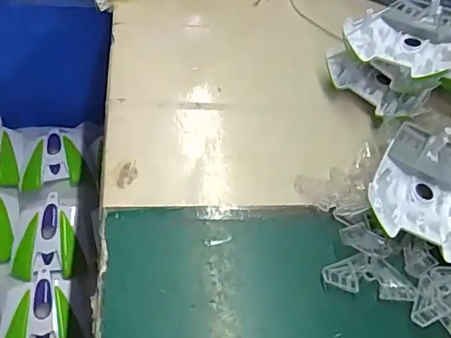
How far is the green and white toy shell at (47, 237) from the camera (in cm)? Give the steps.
Edges: (53, 192), (53, 272)
Real size ≈ 10.1 cm
Size in the image = 272 - 192 = 80 px
Focal length ≈ 500 px
Depth = focal length × real size / size in the image = 500 × 10.1 / 80 = 63.1 cm
